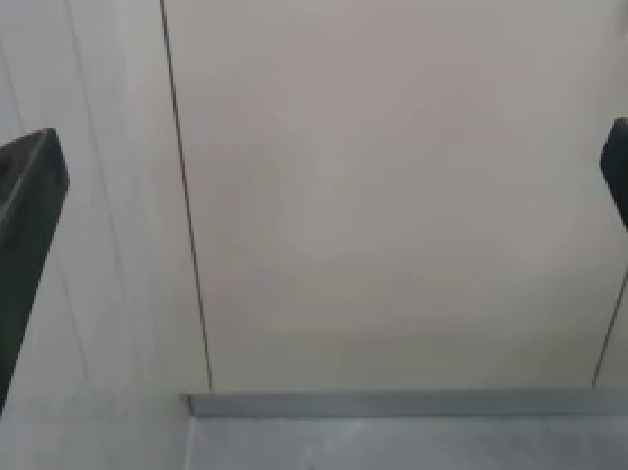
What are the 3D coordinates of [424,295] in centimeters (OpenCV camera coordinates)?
(11.9, 6.5, 80.9)

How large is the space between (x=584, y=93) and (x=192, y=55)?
0.349 m

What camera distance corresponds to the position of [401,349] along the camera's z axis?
33.96 inches

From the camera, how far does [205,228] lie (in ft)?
2.406

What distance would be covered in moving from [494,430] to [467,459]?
0.174 ft

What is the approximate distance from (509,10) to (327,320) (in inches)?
15.15

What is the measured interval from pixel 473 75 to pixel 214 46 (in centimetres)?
22.7

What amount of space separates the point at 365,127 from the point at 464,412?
0.413 meters

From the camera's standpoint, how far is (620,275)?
0.796 metres

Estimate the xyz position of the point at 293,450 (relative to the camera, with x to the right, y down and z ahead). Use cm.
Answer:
(-2.4, 24.5, 85.6)

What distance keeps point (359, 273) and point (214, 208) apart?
17.0cm

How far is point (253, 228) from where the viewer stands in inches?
28.94

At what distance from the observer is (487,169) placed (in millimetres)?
705

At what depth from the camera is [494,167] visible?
704mm

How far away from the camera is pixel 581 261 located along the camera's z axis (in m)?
0.787

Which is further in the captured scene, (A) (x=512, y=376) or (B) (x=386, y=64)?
(A) (x=512, y=376)

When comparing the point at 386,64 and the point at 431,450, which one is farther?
the point at 431,450

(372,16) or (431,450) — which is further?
(431,450)

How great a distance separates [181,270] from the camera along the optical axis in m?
0.761

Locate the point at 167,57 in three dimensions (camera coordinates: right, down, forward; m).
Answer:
(-0.125, -0.152, 0.617)

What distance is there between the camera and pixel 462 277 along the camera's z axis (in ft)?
2.606
